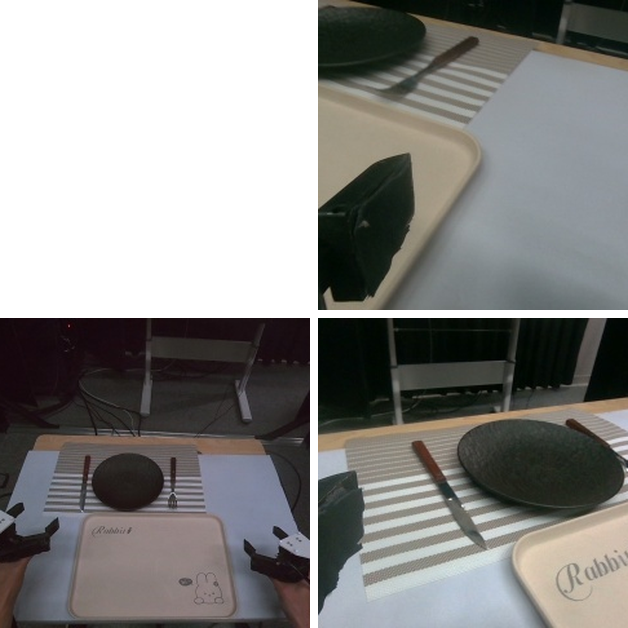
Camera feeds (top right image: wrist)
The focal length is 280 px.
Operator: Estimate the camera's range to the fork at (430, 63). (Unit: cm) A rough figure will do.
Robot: The depth is 36 cm.
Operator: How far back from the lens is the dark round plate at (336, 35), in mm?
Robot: It's roughly 411 mm from the lens.
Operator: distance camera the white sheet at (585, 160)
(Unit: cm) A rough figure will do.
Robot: About 24 cm.
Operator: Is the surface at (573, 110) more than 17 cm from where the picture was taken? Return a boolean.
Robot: True
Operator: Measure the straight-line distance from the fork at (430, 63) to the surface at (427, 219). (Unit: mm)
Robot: Close to 229 mm.
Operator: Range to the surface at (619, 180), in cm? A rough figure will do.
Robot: It's about 22 cm away.
